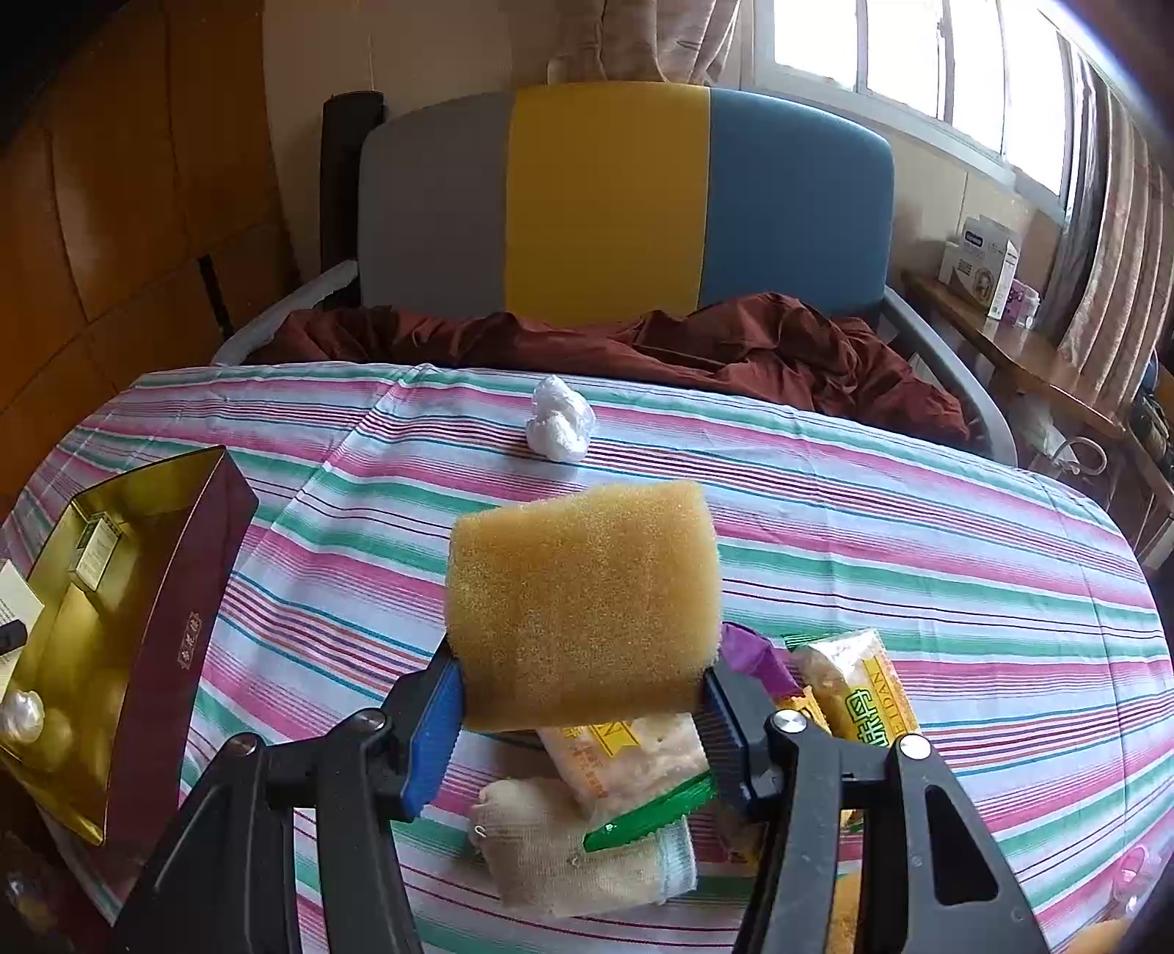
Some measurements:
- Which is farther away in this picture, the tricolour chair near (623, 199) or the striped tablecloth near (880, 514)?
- The farther one is the tricolour chair.
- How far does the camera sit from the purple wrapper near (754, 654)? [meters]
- 0.158 m from the camera.
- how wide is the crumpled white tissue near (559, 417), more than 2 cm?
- Yes.
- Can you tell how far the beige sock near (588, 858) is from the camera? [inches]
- 4.4 in from the camera.
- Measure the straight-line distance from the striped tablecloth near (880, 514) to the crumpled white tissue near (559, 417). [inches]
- The distance is about 9.3 in.
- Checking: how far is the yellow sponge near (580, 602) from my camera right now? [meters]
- 0.099 m or so.
